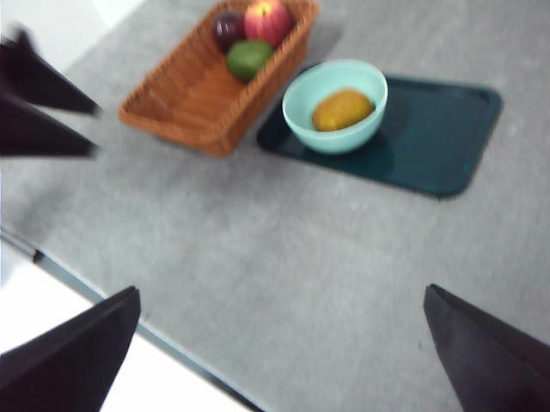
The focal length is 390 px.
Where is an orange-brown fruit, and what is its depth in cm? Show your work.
Position in the image: (343, 111)
Opposite edges: (313, 125), (366, 96)
Size in the image = √((366 - 313)² + (125 - 96)²) = 60 px
Actual size ≈ 6.9 cm
Depth = focal length × actual size / size in the image = 390 × 6.9 / 60 = 44.9 cm
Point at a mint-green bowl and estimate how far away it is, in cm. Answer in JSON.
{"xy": [331, 138], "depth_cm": 41.8}
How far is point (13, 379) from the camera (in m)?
0.073
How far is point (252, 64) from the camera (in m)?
0.536
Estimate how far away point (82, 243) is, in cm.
50.0
